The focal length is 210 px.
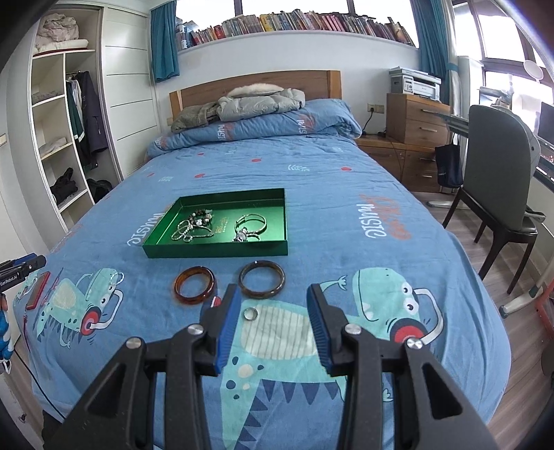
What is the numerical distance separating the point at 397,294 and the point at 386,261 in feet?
0.238

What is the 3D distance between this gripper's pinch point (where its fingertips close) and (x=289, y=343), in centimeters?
16.2

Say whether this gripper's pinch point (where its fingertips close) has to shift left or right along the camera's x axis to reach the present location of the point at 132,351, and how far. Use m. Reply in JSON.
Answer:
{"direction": "left", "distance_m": 0.054}

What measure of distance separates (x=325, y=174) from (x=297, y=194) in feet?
0.616

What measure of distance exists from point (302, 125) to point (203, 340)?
143.1cm

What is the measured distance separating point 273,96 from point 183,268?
136.8cm

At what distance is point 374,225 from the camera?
16.78 inches

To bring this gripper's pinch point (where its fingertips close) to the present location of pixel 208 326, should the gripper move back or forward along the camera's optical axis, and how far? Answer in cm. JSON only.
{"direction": "back", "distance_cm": 5.1}

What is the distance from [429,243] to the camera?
36.3cm

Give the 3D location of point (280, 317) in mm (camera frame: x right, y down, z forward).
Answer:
(9, 119, 281)

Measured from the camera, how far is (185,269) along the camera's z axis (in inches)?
14.47

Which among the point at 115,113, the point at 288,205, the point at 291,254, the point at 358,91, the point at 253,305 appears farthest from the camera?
the point at 358,91

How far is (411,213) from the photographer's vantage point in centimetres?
46.6

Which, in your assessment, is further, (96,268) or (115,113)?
(115,113)

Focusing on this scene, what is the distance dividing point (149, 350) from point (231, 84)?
1997mm

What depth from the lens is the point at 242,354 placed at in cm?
24.0

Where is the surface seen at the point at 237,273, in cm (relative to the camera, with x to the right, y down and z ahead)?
(-6.2, 6.9, 35.1)

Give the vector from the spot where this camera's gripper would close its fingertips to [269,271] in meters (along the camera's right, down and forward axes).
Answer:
(-0.009, 0.028, 0.222)

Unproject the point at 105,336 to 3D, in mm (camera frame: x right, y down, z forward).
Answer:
(-298, 183, 250)

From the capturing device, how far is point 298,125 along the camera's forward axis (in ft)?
4.176

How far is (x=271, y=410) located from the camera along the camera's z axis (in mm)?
179

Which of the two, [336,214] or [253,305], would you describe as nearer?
[253,305]

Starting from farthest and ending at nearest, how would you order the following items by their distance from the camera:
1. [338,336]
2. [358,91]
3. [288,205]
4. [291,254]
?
[358,91] → [288,205] → [291,254] → [338,336]

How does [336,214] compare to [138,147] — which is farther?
[138,147]

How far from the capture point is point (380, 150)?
142.8cm

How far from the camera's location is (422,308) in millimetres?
248

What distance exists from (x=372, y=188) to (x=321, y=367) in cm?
53.2
